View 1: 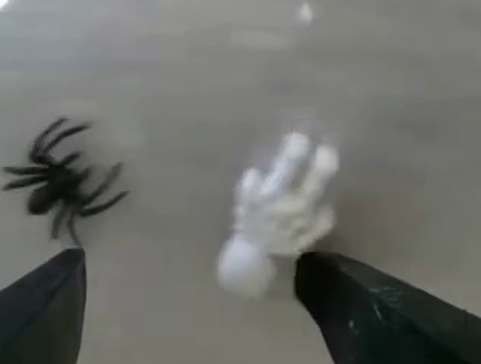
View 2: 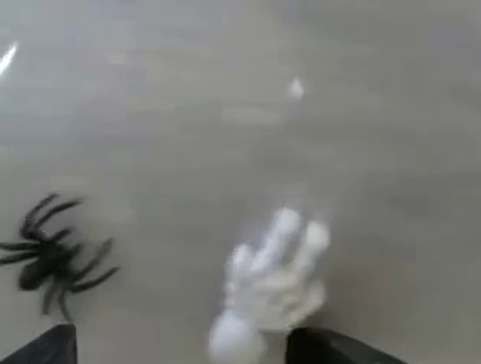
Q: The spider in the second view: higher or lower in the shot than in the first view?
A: lower
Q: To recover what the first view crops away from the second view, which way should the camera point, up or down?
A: up
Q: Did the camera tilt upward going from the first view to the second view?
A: yes
